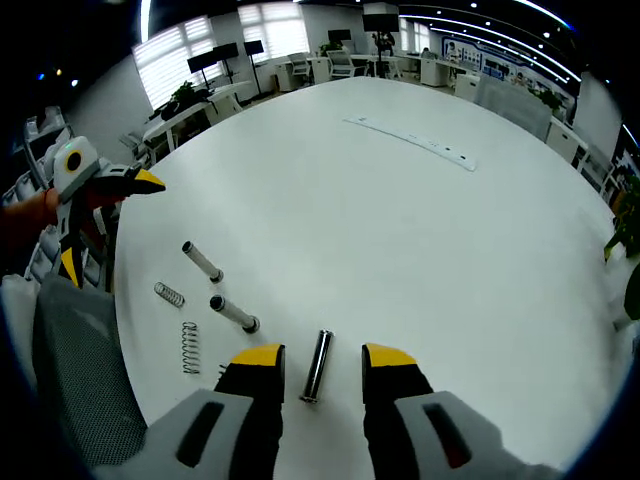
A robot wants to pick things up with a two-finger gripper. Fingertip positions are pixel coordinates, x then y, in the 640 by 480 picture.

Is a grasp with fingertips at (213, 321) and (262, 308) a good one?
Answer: Yes

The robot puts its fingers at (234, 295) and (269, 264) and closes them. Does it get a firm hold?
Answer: No

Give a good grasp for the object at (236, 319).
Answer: [[225, 332], [247, 298]]

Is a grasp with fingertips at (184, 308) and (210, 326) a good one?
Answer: No

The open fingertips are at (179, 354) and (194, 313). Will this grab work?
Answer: No

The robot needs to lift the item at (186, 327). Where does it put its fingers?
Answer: [[176, 321], [198, 345]]

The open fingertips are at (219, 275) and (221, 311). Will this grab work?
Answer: No

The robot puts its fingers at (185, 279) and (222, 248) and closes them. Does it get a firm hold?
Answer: Yes

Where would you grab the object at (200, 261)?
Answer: [[202, 252], [203, 277]]

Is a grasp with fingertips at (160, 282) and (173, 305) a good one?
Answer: No

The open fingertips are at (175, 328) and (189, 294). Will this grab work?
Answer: No

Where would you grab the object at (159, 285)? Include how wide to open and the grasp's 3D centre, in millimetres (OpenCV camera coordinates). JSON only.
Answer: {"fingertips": [[156, 308], [177, 278]], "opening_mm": 50, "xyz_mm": [-194, 57, 204]}

